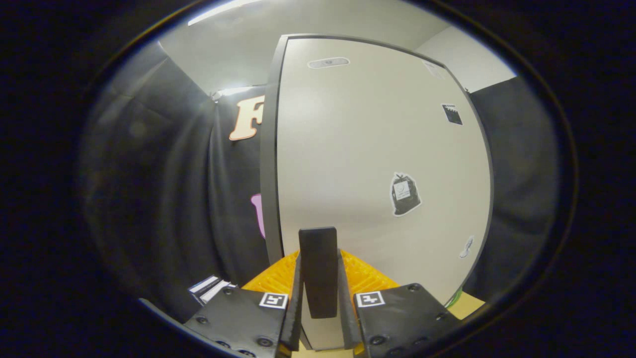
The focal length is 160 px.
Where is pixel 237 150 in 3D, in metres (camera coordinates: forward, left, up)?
(0.637, 0.377, 0.176)

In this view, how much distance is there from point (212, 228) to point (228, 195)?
7.14 inches

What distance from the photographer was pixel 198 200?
55.3cm

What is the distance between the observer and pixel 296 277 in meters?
0.094

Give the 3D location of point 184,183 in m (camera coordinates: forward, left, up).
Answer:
(0.521, 0.600, 0.011)

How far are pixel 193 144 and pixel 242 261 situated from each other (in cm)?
64.8

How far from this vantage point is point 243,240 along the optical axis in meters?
0.554

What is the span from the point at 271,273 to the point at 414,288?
9.4cm

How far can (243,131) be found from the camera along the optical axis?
655mm

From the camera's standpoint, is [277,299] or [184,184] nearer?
[277,299]

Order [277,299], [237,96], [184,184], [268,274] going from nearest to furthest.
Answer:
[277,299] < [268,274] < [184,184] < [237,96]

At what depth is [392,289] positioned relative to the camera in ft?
0.213

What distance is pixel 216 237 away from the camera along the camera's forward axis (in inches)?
21.19

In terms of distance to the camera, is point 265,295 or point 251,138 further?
point 251,138

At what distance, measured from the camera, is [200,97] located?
579 mm

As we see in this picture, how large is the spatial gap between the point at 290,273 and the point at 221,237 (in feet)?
2.009

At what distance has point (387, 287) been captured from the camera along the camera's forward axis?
3.00 inches

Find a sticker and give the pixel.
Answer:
(405, 194)
